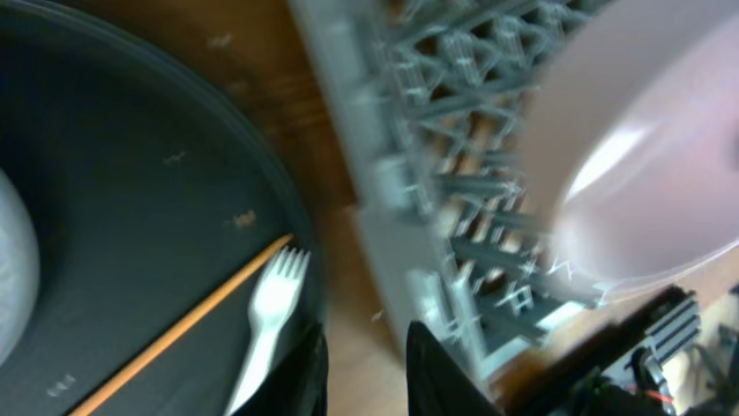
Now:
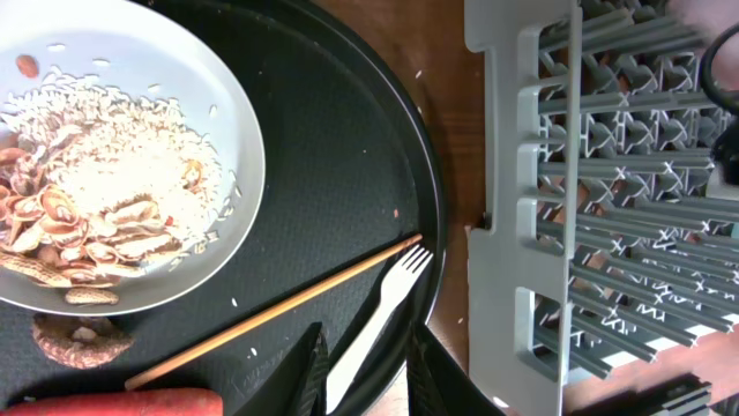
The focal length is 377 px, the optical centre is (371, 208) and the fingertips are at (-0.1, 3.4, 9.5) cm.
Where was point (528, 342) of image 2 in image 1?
[455, 320]
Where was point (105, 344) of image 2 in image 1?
out of view
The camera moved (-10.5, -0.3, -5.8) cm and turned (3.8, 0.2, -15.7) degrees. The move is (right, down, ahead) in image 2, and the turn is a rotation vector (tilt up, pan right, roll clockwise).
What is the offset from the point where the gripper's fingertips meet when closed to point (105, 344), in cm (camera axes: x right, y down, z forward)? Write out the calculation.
Match in image 1: out of view, so can't triangulate
Depth: about 22.2 cm
Right of the camera: about -15.9 cm
Down from the camera: about 8.2 cm
From the fingertips = (right, down, depth) - fingertips = (-15.9, 8.2, 22.2) - (-0.1, 3.4, 9.5) = (-15.8, 4.8, 12.7) cm
Between the fingers? no
